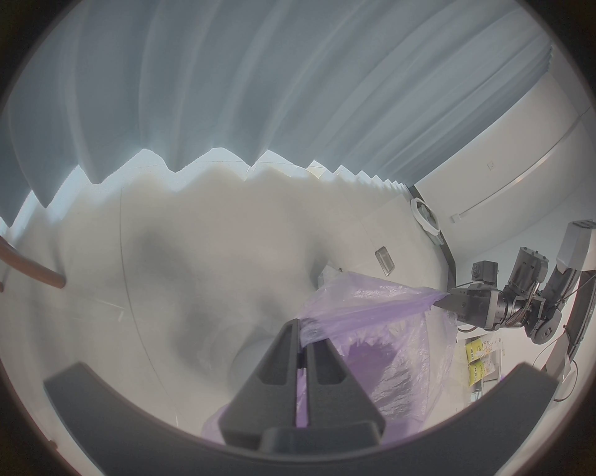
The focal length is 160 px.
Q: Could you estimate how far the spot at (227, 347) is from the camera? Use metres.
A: 0.262 m from the camera.
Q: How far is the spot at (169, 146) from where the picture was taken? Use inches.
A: Maybe 10.4 in.
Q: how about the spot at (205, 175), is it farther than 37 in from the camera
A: No.
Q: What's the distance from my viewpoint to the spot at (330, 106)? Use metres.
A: It's roughly 0.385 m from the lens.
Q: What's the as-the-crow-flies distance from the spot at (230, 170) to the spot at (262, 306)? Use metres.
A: ~0.403 m
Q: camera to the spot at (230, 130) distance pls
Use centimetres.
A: About 37.6 cm.
